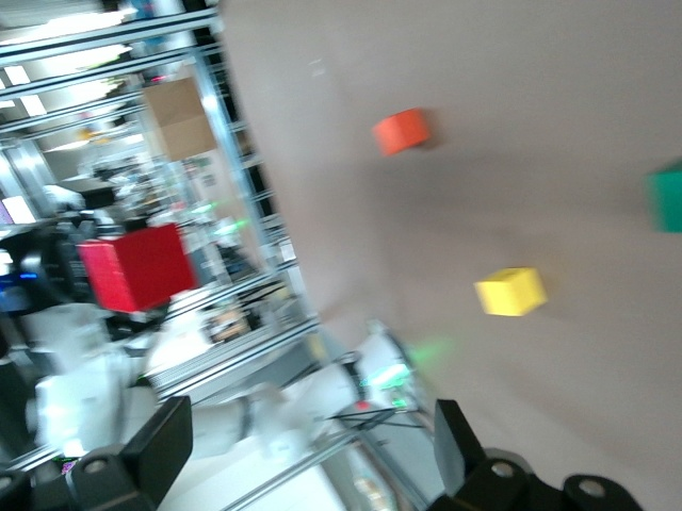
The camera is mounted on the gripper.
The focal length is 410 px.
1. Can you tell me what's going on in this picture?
It's a tilted, slightly blurry view past a dark gripper of several colored blocks, with a white robot arm and a metal frame in a cluttered workspace.
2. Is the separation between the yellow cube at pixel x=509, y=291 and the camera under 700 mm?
yes
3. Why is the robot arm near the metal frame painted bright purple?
It isn't purple; the robot arm there is white.
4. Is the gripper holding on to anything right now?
No, the gripper's jaws are open and don't appear to be holding anything.
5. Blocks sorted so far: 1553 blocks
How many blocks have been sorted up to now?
So far, 1553 blocks have been sorted.
